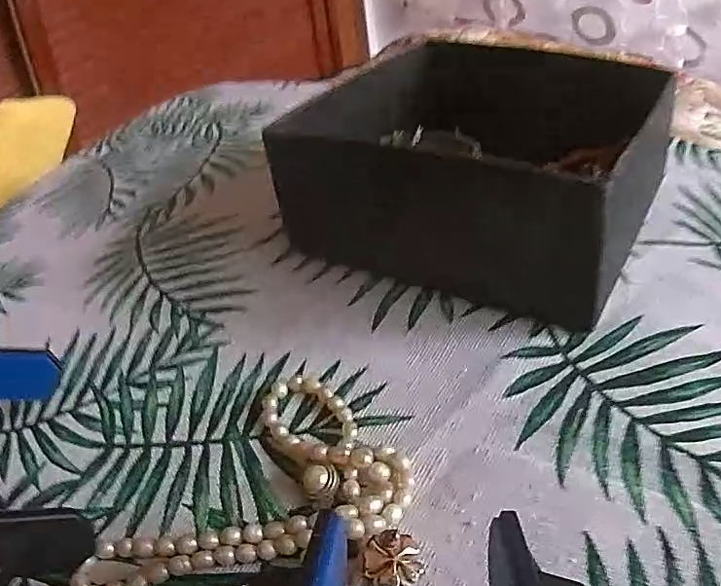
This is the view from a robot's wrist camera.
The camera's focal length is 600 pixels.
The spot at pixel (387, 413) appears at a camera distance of 17.5 centimeters.
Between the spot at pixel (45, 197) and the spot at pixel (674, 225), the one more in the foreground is the spot at pixel (674, 225).
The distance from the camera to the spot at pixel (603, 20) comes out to 180.2 centimeters.
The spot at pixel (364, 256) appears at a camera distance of 22.8 centimeters.
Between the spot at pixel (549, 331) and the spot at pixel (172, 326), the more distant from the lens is the spot at pixel (172, 326).
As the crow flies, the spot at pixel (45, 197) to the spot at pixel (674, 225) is 37.8 centimeters.
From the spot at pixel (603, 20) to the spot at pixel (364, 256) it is 200.8 centimeters.
